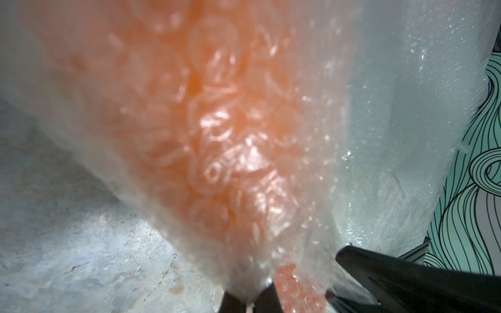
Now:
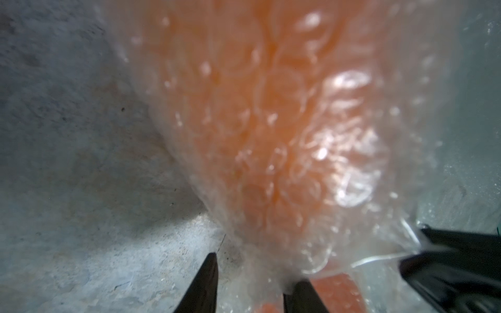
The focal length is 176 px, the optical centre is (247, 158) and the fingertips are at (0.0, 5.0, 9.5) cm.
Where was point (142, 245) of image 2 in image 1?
[106, 223]
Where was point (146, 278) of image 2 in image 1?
[109, 258]
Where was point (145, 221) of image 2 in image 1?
[110, 199]
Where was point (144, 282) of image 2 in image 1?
[106, 263]
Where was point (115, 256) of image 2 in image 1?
[74, 234]
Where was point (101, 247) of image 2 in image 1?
[58, 224]
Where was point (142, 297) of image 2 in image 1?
[103, 279]
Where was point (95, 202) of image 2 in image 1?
[53, 175]
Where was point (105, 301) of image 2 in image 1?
[60, 283]
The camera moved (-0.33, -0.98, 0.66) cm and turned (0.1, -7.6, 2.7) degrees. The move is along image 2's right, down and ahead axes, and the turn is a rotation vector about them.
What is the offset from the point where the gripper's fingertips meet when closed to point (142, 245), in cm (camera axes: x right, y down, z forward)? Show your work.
Same point in image 1: (106, 223)
Lens distortion: small, but non-square pixels can throw off triangulation
Depth ≈ 10.9 cm
Right of the camera ≈ -6.5 cm
Down from the camera ≈ 5.0 cm
From the fingertips = (right, down, depth) − fingertips = (-6.5, 5.0, 10.9) − (0.0, 5.0, 9.5) = (-6.5, 0.0, 1.4) cm
Would closing now pinch that exact spot? no
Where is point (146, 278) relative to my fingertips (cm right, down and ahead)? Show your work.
Same point in image 1: (109, 258)
Lens distortion: small, but non-square pixels can throw off triangulation
Depth ≈ 11.5 cm
Right of the camera ≈ -6.6 cm
Down from the camera ≈ 7.3 cm
From the fingertips = (right, down, depth) − fingertips = (-6.6, 7.3, 11.5) − (0.0, 5.0, 9.5) = (-6.6, 2.3, 2.0) cm
Would closing now pinch that exact spot? no
